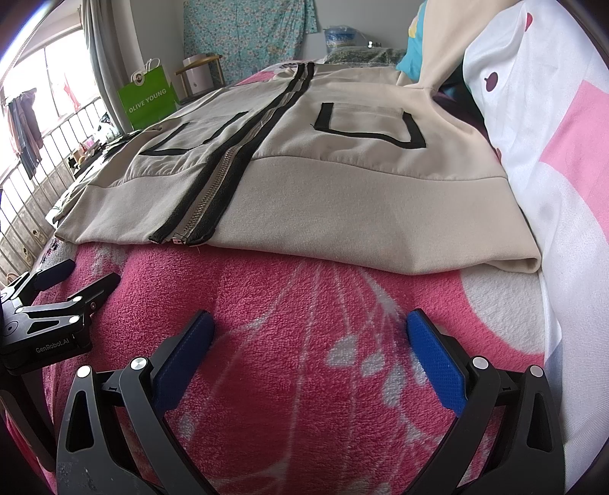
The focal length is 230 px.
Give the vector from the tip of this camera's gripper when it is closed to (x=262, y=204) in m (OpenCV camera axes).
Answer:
(-0.029, -0.065, 0.011)

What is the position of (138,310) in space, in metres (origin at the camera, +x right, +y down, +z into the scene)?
(-0.098, 0.034, 0.107)

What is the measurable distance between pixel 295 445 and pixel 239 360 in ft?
0.15

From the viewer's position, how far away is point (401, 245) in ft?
0.41

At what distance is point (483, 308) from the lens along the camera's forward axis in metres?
0.10

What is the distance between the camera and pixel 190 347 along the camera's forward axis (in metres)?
0.08

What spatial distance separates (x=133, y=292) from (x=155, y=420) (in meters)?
0.10

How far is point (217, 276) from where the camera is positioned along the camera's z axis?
12.6cm

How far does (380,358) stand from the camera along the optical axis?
0.10 metres

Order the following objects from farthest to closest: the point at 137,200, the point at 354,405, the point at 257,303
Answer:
the point at 137,200, the point at 257,303, the point at 354,405

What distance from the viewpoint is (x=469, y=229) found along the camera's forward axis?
0.403ft

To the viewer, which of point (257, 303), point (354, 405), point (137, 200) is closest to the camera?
point (354, 405)

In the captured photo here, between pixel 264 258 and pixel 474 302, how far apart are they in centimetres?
12.2

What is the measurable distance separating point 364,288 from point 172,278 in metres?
0.11

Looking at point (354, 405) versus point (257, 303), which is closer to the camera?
point (354, 405)

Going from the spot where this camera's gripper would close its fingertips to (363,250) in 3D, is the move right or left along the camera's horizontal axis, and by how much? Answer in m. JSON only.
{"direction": "right", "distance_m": 0.028}

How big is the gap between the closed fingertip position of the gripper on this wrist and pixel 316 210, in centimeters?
6.1

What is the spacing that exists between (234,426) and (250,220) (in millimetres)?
109

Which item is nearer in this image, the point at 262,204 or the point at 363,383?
the point at 363,383

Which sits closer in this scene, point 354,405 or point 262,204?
point 354,405

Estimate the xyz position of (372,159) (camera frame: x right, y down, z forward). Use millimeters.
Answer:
(49, -70, 165)

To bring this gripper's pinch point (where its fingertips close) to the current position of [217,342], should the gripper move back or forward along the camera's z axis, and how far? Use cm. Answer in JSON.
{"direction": "back", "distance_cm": 2.6}

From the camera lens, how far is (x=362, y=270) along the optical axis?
12.4 cm

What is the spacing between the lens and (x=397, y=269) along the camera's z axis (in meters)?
0.12

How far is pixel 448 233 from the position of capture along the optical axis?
0.12m

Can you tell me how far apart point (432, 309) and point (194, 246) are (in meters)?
0.14

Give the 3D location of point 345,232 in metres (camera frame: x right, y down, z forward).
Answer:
(0.020, -0.011, 0.127)
